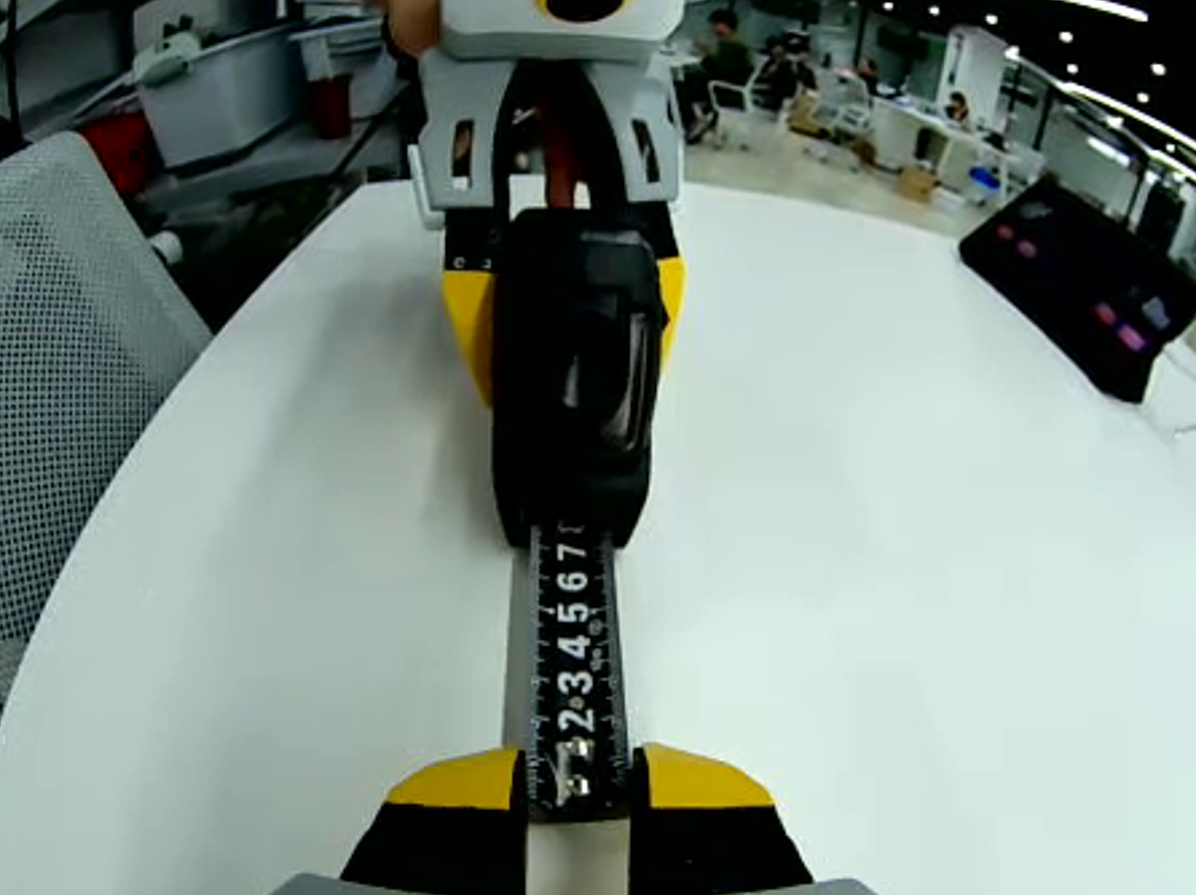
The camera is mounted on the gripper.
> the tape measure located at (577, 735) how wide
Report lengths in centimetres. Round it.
Approximately 2 cm.
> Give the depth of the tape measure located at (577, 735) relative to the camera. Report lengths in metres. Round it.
0.11 m or so.
